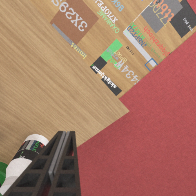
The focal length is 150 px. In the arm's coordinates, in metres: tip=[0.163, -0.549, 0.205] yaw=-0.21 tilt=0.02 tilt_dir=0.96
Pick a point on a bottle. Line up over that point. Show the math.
Bottle: pixel (23, 159)
Where the gripper would land: (84, 84)
Offset right in the image ≈ -0.088 m
Offset up in the image ≈ -0.097 m
Image right, in the arm's axes = (cos(yaw), sin(yaw)) = (cos(-0.21), sin(-0.21)) = (0.978, -0.208)
Image up, in the arm's axes = (-sin(yaw), cos(yaw)) = (0.208, 0.978)
Move = offset right × image right + offset up × image up = -0.088 × (0.978, -0.208) + (-0.097) × (0.208, 0.978) = (-0.106, -0.077) m
Target = tip + move = (0.163, -0.549) + (-0.106, -0.077) = (0.057, -0.626) m
Length of the move = √((-0.106)² + (-0.077)²) = 0.131 m
Already lined up (within 0.02 m)? 0.131 ≥ 0.02, so no
